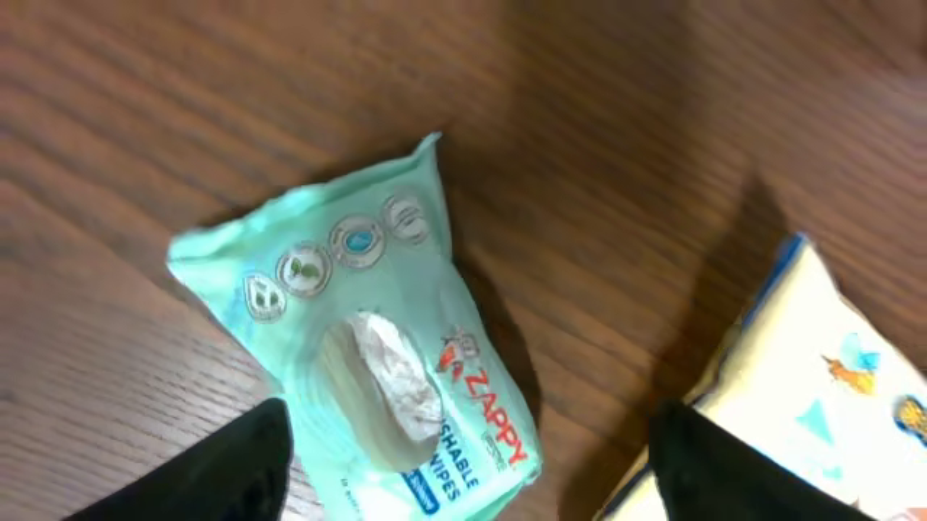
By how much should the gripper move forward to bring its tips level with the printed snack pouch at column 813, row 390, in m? Close to 0.037 m.
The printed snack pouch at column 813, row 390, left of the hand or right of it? Right, that's it.
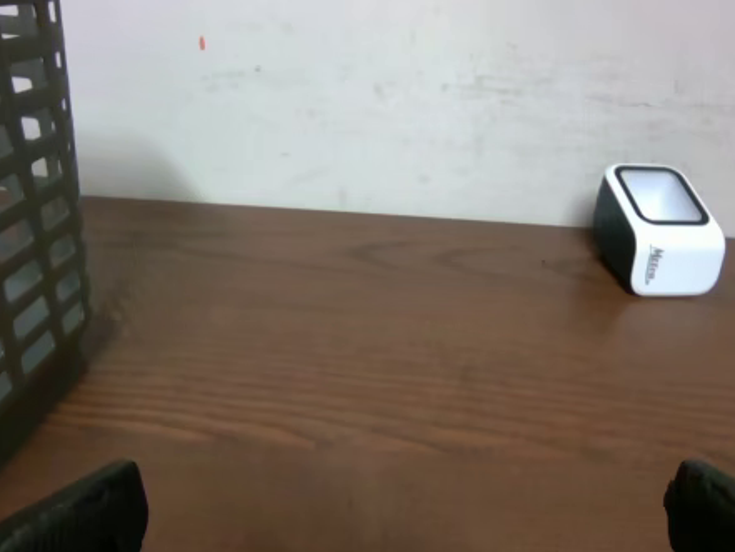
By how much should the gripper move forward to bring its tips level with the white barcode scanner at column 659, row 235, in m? Close to 0.377 m.
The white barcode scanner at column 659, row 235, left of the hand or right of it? Right, that's it.
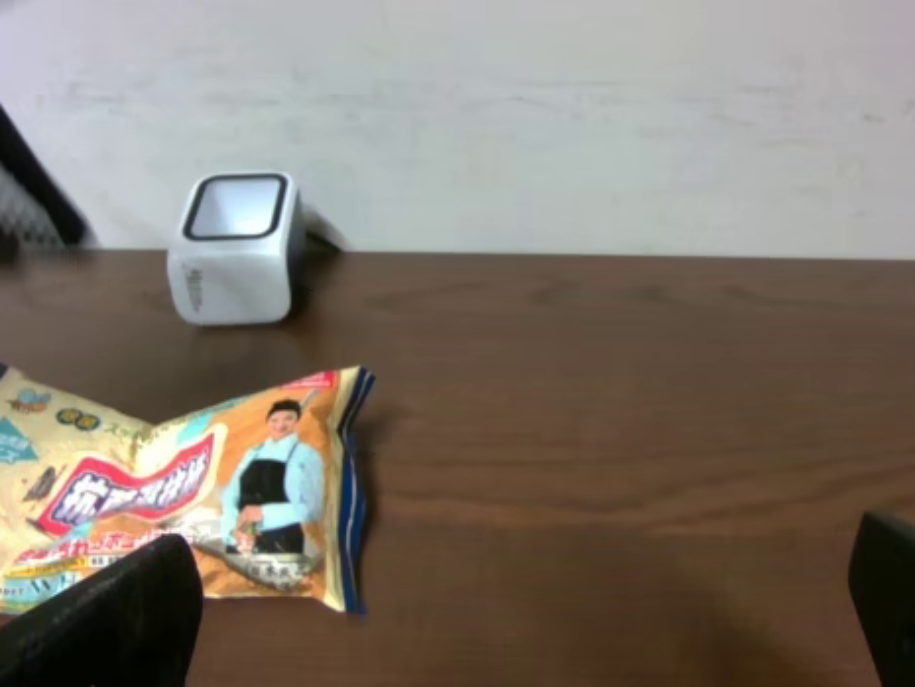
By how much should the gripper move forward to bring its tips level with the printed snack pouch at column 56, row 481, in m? Close to 0.180 m.
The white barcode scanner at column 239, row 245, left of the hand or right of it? Left, that's it.
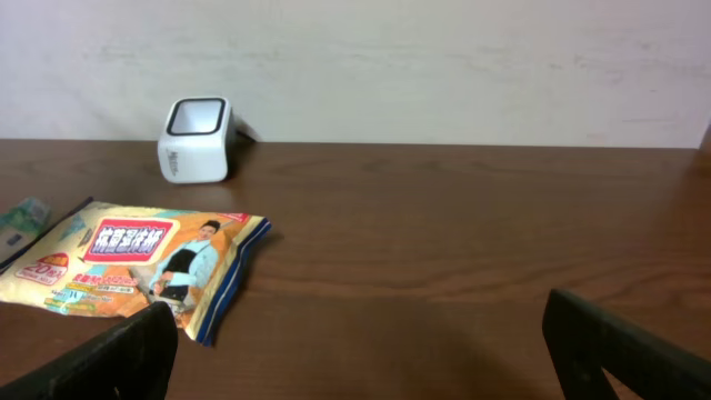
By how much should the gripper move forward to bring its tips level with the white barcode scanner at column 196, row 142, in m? Close to 0.381 m.
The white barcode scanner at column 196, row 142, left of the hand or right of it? Left, that's it.
